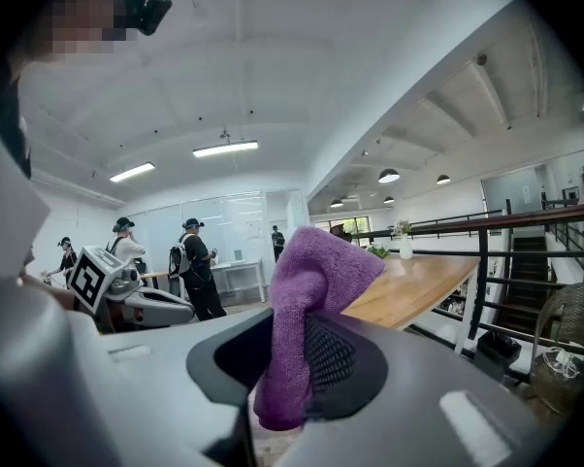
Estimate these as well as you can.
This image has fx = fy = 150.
In the actual world, pixel <231, 204> is how far from pixel <386, 146>?

5.04m.

What's the distance from my viewpoint to pixel <205, 294>?

1.93m.

What distance is pixel <225, 192> from the camera at?

3.65m.

Estimate how far from the lens pixel <260, 255> is.

3.71m.

What's the range from the camera to pixel <231, 204>?

3.67m.

